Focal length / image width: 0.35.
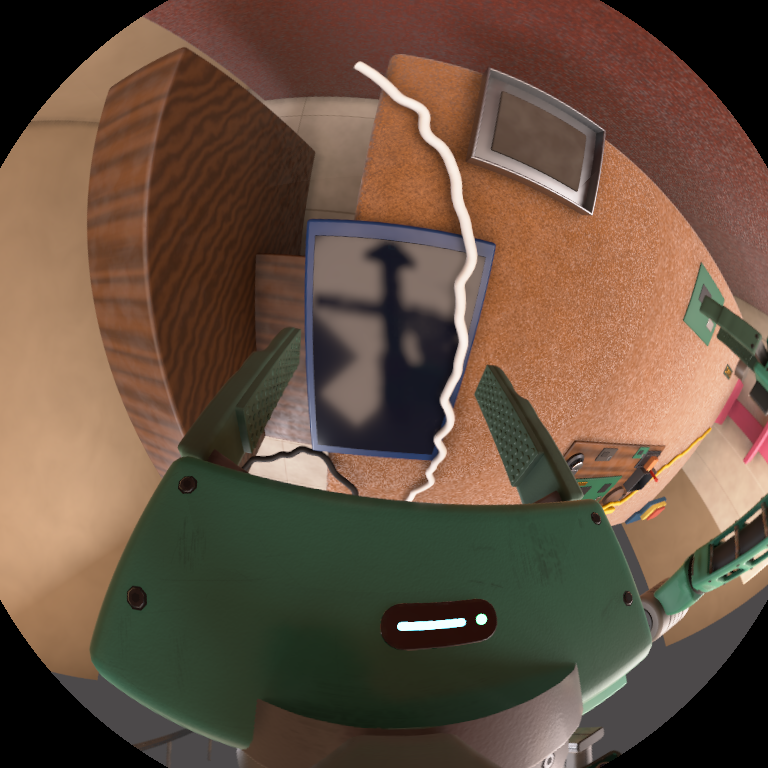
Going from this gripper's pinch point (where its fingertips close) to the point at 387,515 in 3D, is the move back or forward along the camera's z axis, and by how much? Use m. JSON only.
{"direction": "back", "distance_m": 0.101}

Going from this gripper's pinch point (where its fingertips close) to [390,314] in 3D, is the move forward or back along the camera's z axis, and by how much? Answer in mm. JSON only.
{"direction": "forward", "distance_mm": 249}

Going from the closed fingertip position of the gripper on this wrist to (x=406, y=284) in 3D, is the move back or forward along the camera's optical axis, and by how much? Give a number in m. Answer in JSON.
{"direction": "forward", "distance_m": 0.223}

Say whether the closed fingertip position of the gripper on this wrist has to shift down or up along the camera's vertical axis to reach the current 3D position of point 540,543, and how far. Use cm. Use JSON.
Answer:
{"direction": "down", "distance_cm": 4.5}

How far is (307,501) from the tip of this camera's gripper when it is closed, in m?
0.11

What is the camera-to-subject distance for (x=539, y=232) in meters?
0.32

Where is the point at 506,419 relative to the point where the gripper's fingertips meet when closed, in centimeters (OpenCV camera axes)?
(5.1, 2.8, -3.2)

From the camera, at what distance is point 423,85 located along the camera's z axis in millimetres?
202

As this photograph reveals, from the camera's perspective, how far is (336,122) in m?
0.69

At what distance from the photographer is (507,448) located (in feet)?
0.36

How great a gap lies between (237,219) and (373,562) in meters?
0.68

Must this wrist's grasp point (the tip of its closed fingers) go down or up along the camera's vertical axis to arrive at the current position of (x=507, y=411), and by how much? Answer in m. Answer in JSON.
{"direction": "down", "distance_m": 0.024}

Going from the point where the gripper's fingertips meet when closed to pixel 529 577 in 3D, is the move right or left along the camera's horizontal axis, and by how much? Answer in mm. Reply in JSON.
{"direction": "right", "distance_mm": 22}

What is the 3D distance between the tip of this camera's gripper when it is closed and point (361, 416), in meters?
0.37

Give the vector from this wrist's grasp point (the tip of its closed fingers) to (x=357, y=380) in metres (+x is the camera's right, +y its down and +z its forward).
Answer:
(-0.052, 0.005, 0.314)

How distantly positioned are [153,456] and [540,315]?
36.72 inches

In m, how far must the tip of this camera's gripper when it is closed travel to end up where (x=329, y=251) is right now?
0.28

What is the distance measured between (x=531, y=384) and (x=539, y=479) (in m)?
0.46

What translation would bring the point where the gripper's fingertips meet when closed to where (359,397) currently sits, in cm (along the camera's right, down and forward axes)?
(-5.0, 3.6, 33.3)

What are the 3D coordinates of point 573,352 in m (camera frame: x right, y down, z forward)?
(0.378, -0.063, 0.434)
